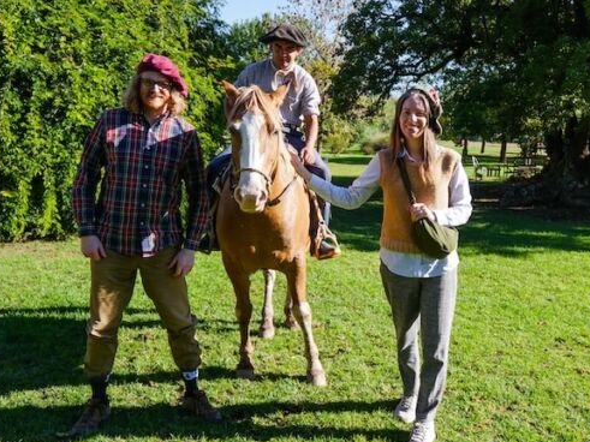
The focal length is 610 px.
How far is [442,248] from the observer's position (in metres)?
3.61

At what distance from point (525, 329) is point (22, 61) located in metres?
8.21

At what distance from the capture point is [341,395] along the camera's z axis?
4928 mm

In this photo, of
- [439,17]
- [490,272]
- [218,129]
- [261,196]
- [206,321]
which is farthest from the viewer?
[439,17]

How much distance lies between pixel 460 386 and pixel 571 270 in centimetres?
513

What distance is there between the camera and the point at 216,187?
5.12 meters

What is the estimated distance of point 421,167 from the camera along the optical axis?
3.75 meters

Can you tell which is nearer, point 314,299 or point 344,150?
point 314,299

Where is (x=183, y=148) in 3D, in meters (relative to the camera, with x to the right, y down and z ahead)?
(-0.74, -0.49, 4.08)

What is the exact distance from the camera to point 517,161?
93.3 ft

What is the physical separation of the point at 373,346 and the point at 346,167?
83.0 feet

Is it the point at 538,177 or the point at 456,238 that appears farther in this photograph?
the point at 538,177

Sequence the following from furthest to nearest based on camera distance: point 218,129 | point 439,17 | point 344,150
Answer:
1. point 344,150
2. point 439,17
3. point 218,129

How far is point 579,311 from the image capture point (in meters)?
7.13

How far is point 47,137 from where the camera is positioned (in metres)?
9.79

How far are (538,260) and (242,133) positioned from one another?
305 inches

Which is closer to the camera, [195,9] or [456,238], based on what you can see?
[456,238]

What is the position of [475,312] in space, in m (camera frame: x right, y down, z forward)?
(2.12, 1.07, 7.03)

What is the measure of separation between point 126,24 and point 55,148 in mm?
2704

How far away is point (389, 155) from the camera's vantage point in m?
3.88

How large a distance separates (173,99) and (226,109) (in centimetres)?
38

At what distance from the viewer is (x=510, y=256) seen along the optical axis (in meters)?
10.2

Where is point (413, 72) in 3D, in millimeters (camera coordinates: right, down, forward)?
(3677, -4568, 18261)
